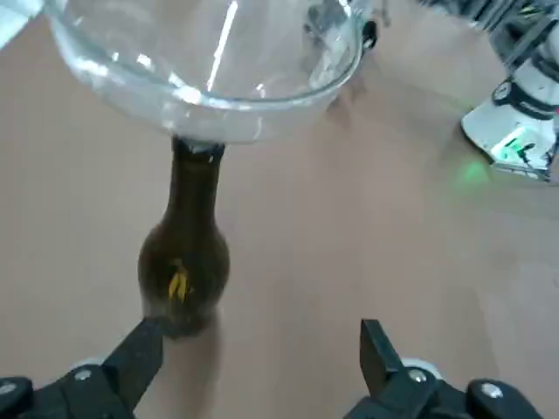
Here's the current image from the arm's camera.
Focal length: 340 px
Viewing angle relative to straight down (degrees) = 39
